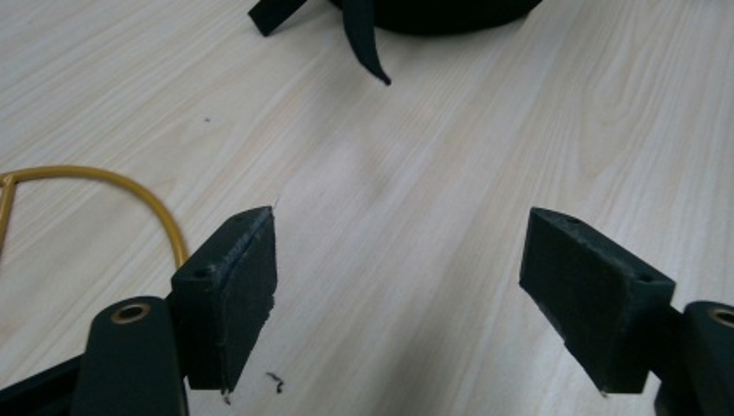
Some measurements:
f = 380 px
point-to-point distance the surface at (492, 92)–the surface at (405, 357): 14.5 cm.
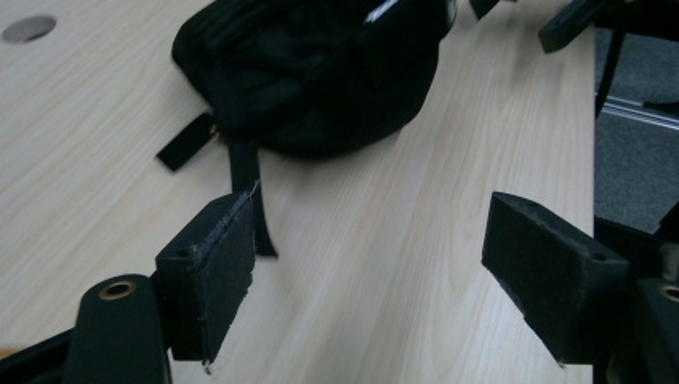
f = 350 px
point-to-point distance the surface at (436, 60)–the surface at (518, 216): 14.6 cm.
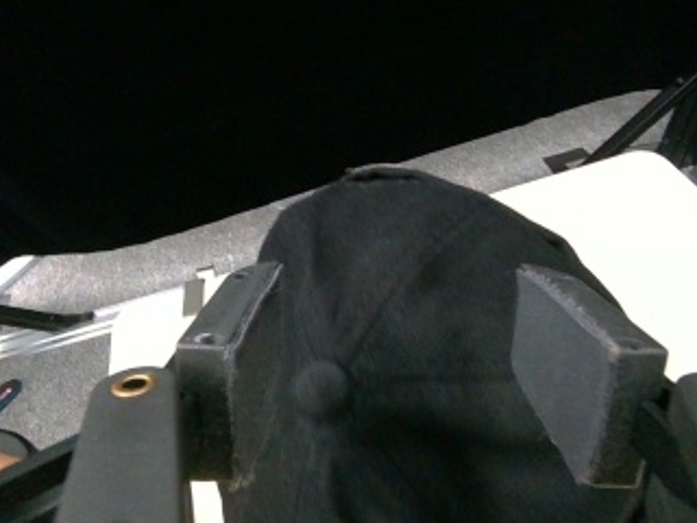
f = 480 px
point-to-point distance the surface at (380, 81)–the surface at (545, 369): 104.6 cm.
